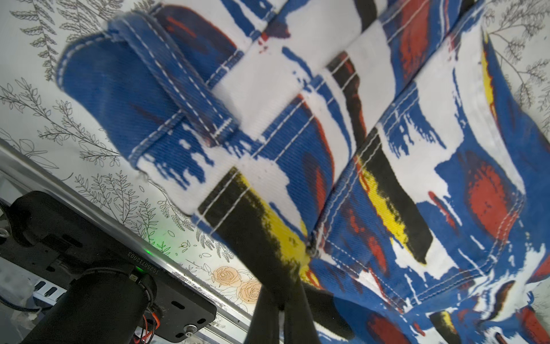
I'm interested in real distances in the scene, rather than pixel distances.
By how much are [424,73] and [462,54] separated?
0.030m

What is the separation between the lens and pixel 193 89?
89 mm

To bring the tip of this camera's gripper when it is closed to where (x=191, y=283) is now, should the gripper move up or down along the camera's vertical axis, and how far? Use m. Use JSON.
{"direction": "down", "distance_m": 0.063}

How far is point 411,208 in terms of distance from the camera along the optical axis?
0.169 metres

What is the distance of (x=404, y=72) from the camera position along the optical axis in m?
0.136

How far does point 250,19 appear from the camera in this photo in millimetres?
105

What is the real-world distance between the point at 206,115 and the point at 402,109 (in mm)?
140

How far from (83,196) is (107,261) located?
64mm

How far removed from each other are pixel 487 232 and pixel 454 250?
3.5 centimetres

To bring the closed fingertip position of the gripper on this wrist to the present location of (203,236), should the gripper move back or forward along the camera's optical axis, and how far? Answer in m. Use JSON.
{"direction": "forward", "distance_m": 0.093}

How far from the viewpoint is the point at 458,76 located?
145 millimetres

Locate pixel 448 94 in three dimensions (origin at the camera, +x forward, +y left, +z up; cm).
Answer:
(14.8, -13.1, 5.7)

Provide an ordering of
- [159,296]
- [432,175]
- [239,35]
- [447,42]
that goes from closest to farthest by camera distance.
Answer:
[239,35]
[447,42]
[432,175]
[159,296]

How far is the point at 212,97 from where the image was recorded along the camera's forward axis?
9.5 centimetres

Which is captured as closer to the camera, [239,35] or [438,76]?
[239,35]

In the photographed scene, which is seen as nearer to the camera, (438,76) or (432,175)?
(438,76)

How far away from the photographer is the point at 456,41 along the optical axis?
5.40 inches

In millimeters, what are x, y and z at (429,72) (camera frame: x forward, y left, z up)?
(141, -111, 69)

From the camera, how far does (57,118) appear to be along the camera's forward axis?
13.7cm

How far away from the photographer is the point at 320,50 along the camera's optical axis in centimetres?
11.3

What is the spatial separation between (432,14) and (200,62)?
151 millimetres

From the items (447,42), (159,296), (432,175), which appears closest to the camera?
(447,42)

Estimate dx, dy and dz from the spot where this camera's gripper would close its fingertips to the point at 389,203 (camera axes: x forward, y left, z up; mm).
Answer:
(68, -95, 26)

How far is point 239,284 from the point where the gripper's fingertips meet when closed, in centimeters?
14.7

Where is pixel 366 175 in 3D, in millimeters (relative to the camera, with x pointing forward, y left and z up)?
(150, -69, -2)

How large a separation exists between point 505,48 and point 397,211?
141mm

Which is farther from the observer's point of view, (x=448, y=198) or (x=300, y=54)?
(x=448, y=198)
